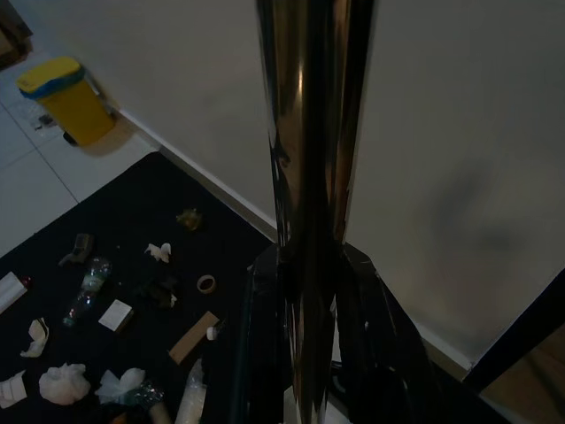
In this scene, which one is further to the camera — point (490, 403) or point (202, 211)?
point (202, 211)

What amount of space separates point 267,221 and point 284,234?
0.79 m

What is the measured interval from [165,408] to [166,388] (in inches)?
1.78

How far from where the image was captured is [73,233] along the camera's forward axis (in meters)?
1.04

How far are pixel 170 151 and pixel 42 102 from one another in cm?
45.1

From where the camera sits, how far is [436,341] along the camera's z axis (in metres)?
0.66

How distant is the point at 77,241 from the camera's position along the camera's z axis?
0.99m

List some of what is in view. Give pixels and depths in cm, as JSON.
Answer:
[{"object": "small cardboard strip", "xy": [192, 337], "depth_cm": 79.9}]

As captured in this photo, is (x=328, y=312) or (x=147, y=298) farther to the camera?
(x=147, y=298)

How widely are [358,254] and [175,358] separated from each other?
2.613 ft

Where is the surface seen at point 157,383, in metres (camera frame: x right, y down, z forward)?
(-0.269, 0.368, 0.761)

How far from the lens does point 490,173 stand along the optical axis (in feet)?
1.08

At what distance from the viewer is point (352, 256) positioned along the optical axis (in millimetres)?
88

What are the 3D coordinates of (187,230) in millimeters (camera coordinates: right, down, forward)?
(-258, 51, 973)

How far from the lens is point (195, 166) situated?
1027 mm

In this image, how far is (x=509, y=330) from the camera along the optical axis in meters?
0.46

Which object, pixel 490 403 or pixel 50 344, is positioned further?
pixel 50 344

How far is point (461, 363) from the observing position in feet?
2.06
